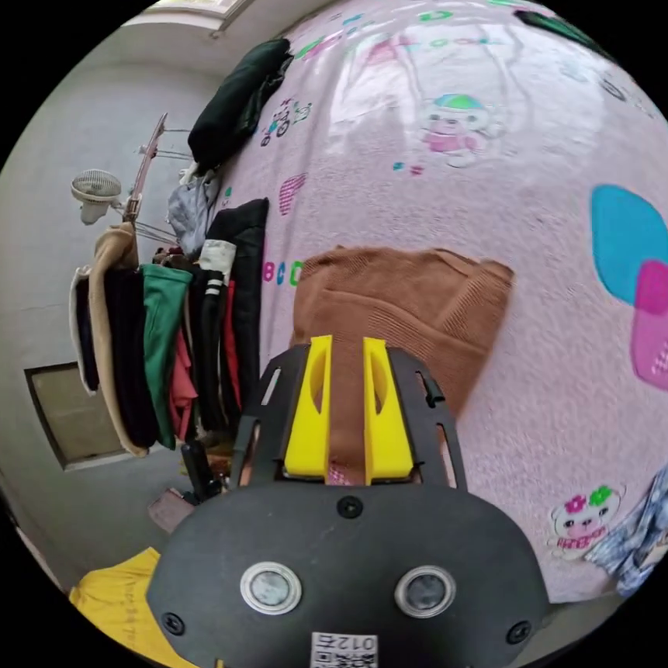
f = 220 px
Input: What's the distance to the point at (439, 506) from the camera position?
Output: Roughly 1.6 in.
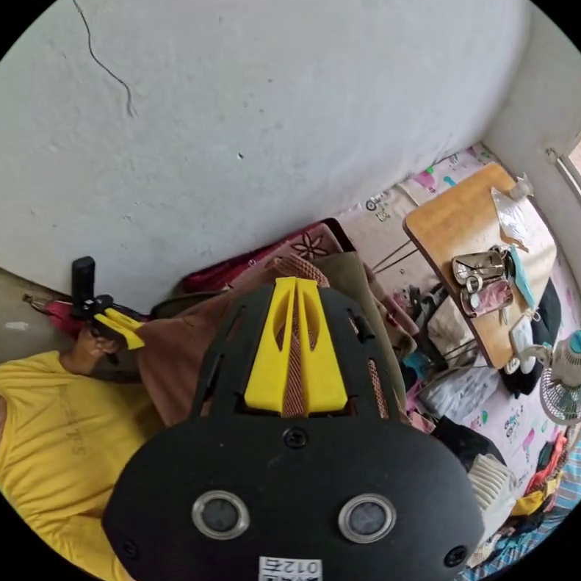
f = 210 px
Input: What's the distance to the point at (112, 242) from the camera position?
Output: Roughly 13.5 in.
